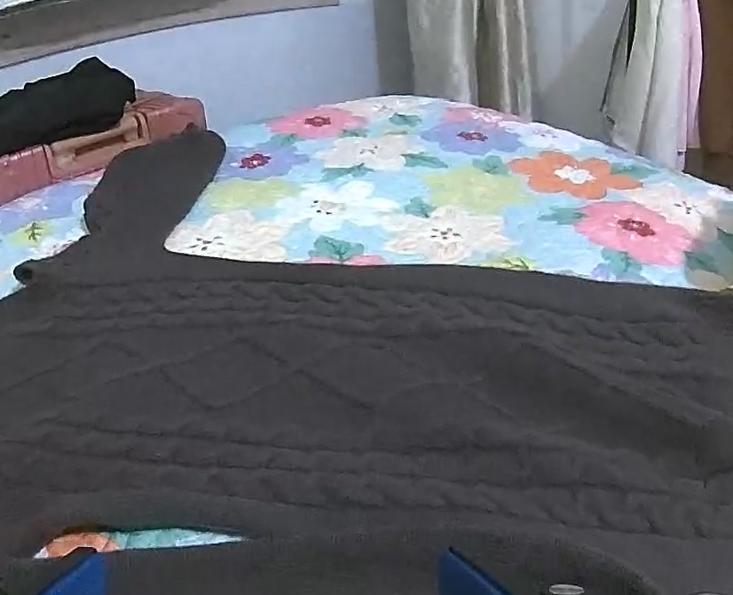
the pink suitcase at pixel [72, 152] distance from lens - 94.0 cm.
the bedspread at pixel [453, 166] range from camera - 90.8 cm.
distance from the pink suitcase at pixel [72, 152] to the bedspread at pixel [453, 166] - 57.8 cm.
